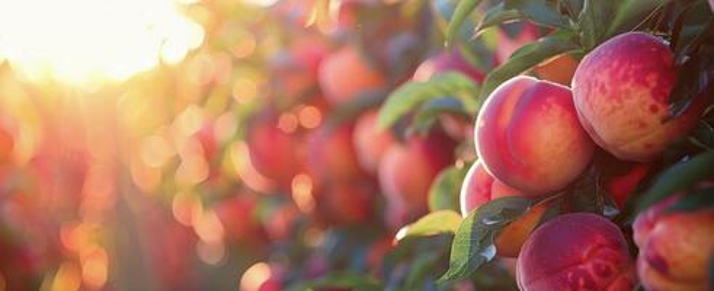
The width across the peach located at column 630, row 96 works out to 7cm.
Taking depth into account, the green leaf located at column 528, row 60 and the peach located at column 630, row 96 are 11cm apart.
